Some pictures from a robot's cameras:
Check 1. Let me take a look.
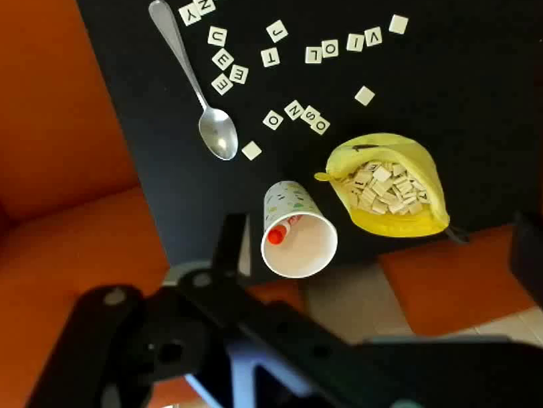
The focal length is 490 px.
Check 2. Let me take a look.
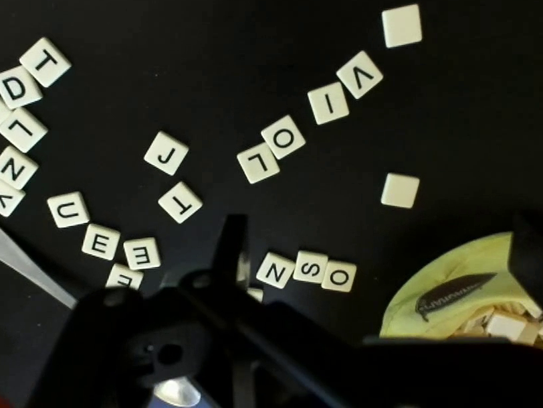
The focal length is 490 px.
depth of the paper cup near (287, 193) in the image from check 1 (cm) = 61
